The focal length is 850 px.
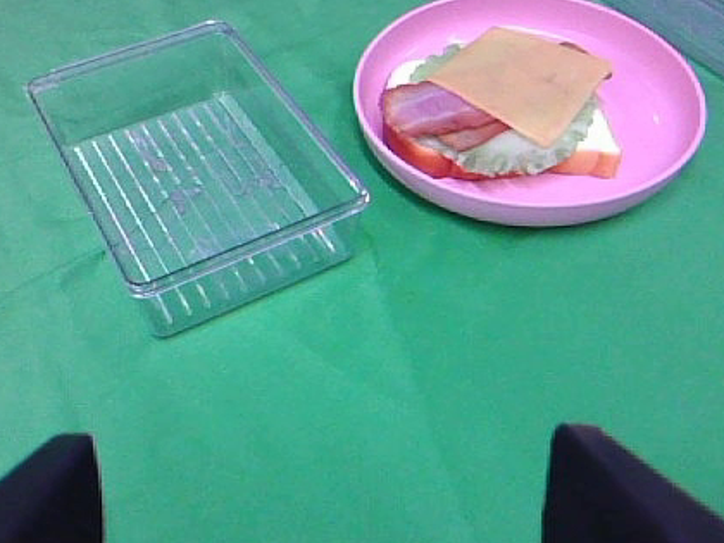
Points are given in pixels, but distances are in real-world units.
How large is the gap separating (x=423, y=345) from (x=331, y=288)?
0.06m

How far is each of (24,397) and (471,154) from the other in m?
0.28

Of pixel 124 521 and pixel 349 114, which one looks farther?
pixel 349 114

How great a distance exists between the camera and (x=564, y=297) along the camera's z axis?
0.46m

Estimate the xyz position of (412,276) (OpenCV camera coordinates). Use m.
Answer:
(0.028, 0.003, 0.469)

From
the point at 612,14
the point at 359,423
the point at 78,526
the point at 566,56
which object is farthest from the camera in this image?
the point at 612,14

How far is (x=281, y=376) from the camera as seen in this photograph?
0.42m

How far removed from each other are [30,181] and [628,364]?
14.18 inches

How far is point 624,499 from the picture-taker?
9.7 cm

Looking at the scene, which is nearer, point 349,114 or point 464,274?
point 464,274

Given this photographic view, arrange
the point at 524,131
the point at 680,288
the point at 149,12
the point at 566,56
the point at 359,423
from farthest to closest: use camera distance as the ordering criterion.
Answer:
1. the point at 149,12
2. the point at 566,56
3. the point at 524,131
4. the point at 680,288
5. the point at 359,423

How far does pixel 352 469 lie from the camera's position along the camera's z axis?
0.39m

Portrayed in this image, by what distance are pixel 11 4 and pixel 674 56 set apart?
47.8 cm

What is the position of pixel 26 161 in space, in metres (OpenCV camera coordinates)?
(-0.211, -0.069, 0.527)

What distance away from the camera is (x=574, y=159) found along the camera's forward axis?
1.662ft

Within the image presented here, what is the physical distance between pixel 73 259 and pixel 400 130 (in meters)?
0.20

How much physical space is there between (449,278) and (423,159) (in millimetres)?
78

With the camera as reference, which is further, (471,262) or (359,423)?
(471,262)

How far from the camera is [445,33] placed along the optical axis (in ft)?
1.93

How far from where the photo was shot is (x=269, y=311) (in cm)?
45.2

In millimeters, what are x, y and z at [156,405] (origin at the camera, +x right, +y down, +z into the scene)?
(-101, 66, 413)

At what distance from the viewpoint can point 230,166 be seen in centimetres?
52.4

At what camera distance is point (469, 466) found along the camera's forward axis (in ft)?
1.30
